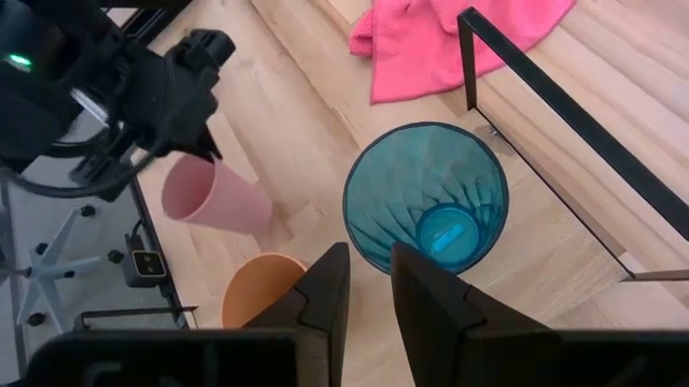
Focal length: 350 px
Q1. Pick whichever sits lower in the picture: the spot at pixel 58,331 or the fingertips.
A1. the spot at pixel 58,331

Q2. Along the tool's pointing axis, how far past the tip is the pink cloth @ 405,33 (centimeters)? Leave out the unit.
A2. 40.0

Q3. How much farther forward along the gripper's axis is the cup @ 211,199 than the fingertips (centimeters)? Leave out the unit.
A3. 23.4

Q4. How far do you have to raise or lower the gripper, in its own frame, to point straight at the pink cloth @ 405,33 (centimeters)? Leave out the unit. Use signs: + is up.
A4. 9.5

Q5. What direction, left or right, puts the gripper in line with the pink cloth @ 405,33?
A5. right

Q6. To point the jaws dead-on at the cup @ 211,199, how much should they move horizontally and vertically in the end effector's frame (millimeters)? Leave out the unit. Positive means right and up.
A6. (-144, -71)

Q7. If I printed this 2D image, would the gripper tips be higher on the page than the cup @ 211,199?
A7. no

